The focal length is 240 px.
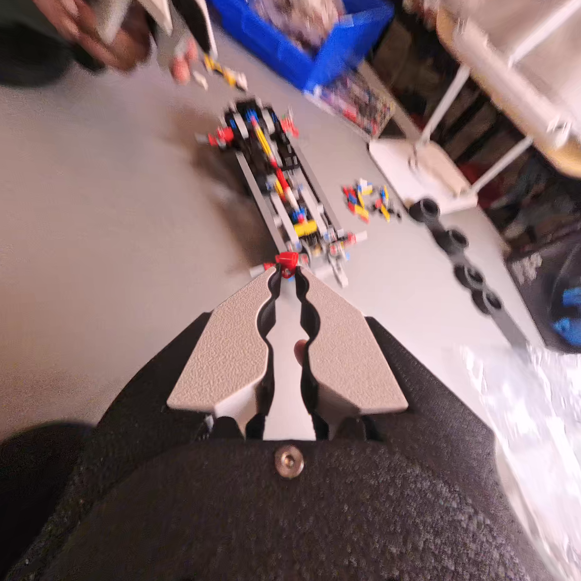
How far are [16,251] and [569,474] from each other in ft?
1.800

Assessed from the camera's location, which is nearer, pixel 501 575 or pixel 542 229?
pixel 501 575

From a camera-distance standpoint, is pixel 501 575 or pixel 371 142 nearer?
pixel 501 575

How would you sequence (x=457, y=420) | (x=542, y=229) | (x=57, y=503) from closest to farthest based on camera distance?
(x=457, y=420), (x=57, y=503), (x=542, y=229)

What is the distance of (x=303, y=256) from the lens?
232 mm

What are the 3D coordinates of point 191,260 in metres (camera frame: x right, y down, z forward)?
(-0.096, -0.029, 0.235)

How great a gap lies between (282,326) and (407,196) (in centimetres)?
32.9

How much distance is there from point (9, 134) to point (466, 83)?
2.122 meters

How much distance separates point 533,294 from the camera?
1.273 feet

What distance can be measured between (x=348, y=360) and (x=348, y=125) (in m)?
0.500

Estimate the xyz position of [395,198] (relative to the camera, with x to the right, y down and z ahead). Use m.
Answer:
(0.172, -0.152, 0.401)

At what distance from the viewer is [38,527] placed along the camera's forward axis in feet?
0.411

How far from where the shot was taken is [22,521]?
0.124 metres

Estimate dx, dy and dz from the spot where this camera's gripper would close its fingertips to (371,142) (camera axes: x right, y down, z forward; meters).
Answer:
(0.147, -0.254, 0.289)

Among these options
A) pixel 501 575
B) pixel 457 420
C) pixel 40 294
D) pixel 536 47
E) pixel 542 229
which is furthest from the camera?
pixel 542 229

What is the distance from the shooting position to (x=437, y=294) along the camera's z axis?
0.339 metres

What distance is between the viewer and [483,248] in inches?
17.00

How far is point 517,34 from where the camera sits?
0.289m

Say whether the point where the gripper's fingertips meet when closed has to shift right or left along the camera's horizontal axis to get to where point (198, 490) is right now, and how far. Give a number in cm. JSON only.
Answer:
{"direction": "left", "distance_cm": 1.7}

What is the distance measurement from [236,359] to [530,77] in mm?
459

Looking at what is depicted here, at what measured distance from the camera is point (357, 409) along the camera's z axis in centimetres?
6.3

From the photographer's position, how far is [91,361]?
0.581 feet

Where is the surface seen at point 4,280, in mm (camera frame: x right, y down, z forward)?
(-210, -8, 179)

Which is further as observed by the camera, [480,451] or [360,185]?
[360,185]

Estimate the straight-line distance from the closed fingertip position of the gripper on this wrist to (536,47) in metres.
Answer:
0.417

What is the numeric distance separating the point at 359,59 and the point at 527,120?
0.412m

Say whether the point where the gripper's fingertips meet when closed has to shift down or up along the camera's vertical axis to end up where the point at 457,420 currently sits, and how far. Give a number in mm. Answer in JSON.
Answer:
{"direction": "down", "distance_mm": 47}
